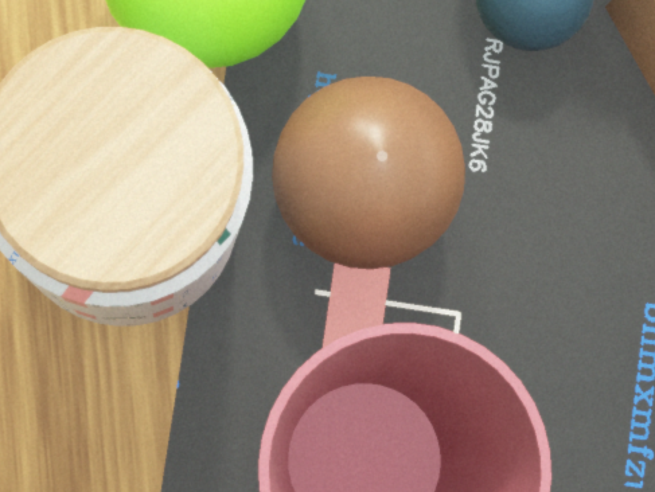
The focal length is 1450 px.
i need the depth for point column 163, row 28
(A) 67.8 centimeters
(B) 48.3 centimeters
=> B
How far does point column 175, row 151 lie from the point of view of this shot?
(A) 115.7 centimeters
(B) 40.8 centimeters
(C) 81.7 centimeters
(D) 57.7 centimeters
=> B
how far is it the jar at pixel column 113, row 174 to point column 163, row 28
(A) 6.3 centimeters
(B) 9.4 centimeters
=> B
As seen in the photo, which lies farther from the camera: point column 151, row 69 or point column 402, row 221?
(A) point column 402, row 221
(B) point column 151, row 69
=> A
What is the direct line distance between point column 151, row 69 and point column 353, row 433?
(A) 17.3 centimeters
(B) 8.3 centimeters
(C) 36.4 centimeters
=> A
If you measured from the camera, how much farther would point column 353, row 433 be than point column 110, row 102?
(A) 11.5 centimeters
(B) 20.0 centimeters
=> A
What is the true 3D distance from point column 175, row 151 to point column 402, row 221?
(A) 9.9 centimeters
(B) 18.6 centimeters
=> A
